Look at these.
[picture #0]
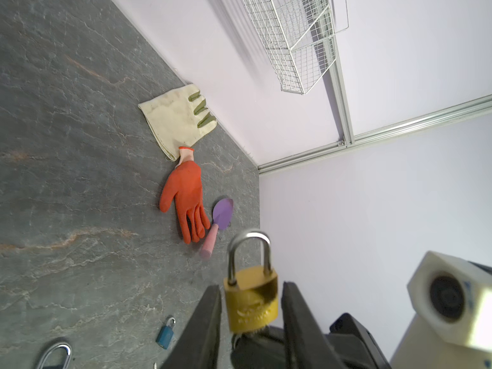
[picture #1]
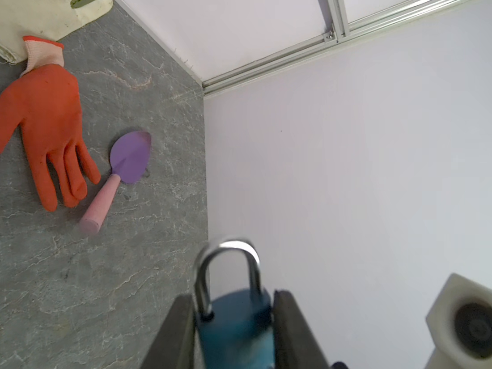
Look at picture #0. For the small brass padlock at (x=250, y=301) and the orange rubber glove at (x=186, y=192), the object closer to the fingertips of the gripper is the small brass padlock.
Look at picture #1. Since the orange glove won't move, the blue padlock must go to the left in the image to meet it.
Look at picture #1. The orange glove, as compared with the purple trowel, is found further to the left in the image.
